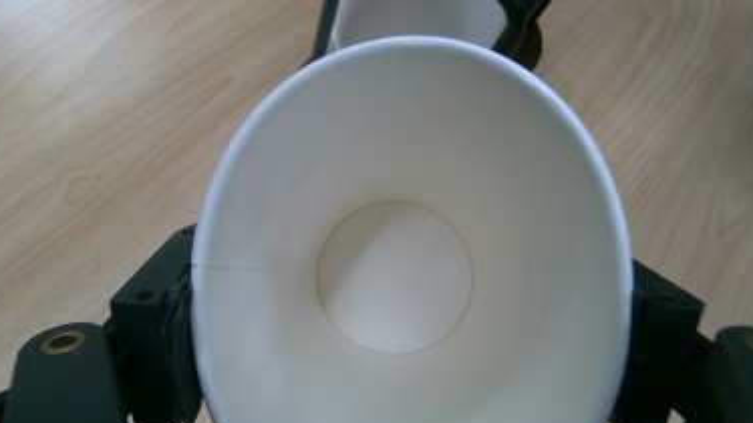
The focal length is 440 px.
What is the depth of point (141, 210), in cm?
21.4
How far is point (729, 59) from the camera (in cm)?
34.2
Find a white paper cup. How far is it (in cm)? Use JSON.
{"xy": [413, 254], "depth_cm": 12.6}
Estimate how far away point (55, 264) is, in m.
0.198
